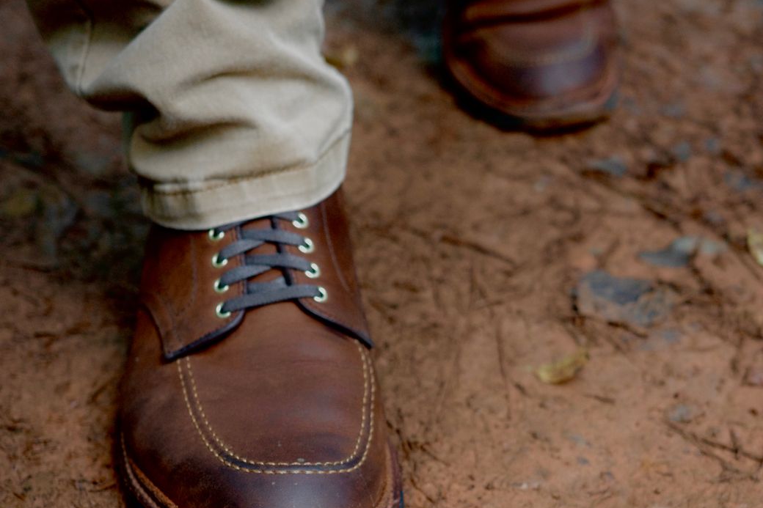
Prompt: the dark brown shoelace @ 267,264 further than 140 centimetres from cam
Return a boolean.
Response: false

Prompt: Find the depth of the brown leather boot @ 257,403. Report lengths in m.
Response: 0.531 metres

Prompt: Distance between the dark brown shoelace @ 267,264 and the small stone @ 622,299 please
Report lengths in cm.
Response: 19.2 centimetres

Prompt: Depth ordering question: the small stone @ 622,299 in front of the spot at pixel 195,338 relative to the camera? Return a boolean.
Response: false

